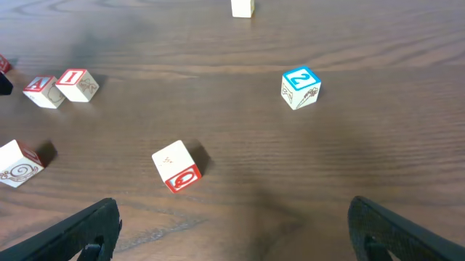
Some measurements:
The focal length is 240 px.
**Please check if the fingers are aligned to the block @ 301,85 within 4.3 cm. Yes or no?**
no

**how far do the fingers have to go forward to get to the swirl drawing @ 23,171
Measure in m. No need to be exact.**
0.12 m

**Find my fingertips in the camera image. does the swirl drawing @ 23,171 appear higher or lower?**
higher

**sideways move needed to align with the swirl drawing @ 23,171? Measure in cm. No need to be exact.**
left 21 cm

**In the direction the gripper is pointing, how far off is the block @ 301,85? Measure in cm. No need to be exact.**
16 cm

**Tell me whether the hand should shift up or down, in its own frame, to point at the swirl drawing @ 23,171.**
down

